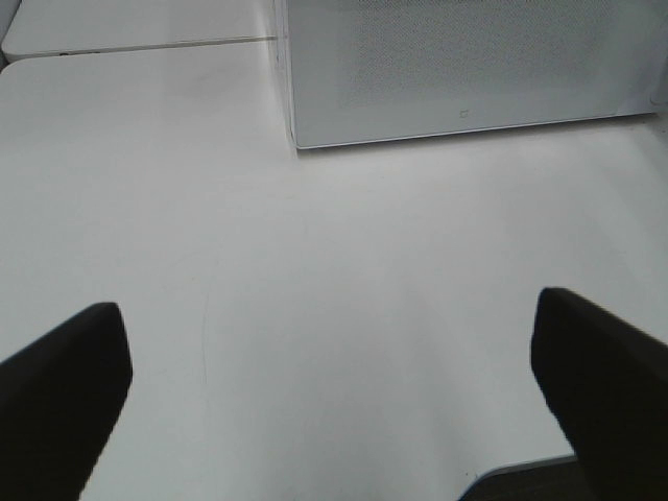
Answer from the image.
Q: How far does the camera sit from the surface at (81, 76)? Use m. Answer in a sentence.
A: The distance from the camera to the surface at (81, 76) is 0.636 m.
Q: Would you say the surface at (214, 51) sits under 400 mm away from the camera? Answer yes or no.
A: no
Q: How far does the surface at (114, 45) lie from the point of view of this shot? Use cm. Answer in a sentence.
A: The distance from the camera to the surface at (114, 45) is 68.0 cm.
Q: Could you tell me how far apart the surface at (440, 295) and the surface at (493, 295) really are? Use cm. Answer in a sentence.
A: distance from the surface at (440, 295) to the surface at (493, 295) is roughly 4.3 cm
